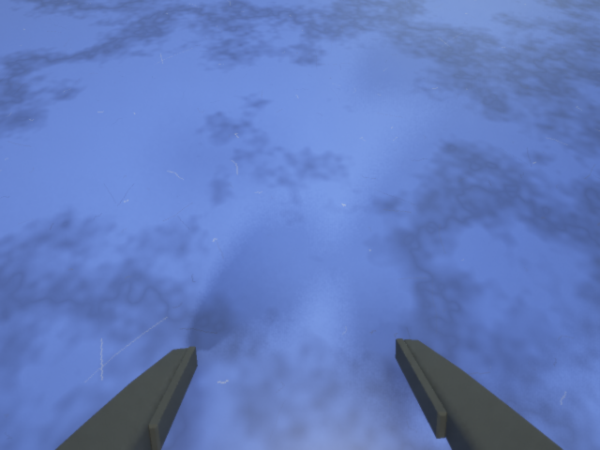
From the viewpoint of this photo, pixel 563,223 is 15 cm away.
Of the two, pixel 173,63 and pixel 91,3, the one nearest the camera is pixel 173,63.
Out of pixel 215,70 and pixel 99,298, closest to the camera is pixel 99,298.
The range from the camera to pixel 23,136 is 18 cm.
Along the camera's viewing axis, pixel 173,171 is 17 cm out.
